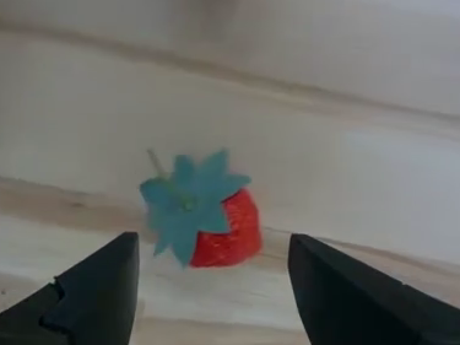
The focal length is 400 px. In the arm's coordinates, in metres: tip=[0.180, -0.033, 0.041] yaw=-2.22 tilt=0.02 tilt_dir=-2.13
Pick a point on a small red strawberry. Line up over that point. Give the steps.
Small red strawberry: at (211, 221)
Where the gripper would land: (202, 188)
Offset right in the picture: about 0.003 m
Offset up in the picture: about -0.010 m
Picture right, in the arm's axes = (cos(yaw), sin(yaw)) = (cos(-2.22), sin(-2.22)) = (-0.605, -0.797)
Picture up, in the arm's axes = (-sin(yaw), cos(yaw)) = (0.797, -0.605)
Move = offset right * picture right + offset up * picture up = 0.003 * (-0.605, -0.797) + (-0.010) * (0.797, -0.605) = (-0.010, 0.004) m
Goal = tip + move = (0.180, -0.033) + (-0.010, 0.004) = (0.170, -0.029) m
Length of the move = sqrt((-0.010)^2 + 0.004^2) = 0.011 m
Already lined up (within 0.02 m)? 0.011 < 0.02, so yes
